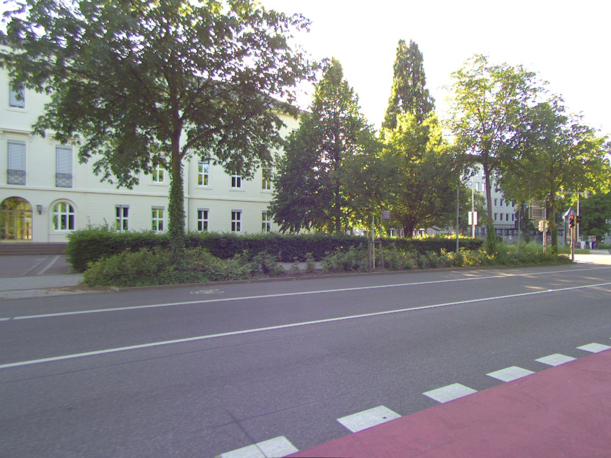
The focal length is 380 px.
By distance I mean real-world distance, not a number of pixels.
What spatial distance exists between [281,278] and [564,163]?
18274 mm

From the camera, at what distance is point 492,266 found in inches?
728

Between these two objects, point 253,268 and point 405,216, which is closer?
point 253,268

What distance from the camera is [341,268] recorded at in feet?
52.0

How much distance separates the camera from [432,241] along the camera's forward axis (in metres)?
26.6

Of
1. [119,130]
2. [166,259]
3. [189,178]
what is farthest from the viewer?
[189,178]

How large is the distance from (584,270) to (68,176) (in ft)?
107

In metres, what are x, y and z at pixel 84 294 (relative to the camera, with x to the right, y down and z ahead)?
(-5.55, 1.58, 9.51)

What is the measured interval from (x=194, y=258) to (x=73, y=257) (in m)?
5.76

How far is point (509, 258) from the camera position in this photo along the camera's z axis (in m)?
21.1

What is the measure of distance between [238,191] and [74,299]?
26583 millimetres

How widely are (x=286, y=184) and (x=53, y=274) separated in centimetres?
1616

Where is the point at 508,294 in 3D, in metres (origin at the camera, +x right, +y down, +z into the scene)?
(4.96, 1.54, 9.12)

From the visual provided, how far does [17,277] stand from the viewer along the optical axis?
43.9 feet

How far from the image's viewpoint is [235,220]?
3501 centimetres

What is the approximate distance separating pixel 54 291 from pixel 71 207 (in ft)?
70.5

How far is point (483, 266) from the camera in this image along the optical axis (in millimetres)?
18900

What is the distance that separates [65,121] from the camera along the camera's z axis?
1076 cm

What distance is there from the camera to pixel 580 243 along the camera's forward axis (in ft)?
173

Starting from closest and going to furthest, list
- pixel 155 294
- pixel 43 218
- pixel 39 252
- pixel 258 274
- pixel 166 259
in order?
pixel 155 294 → pixel 166 259 → pixel 258 274 → pixel 39 252 → pixel 43 218

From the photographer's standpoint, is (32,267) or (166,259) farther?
(32,267)

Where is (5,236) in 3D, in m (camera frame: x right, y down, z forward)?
(-20.93, 0.51, 26.57)

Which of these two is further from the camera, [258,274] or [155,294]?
[258,274]
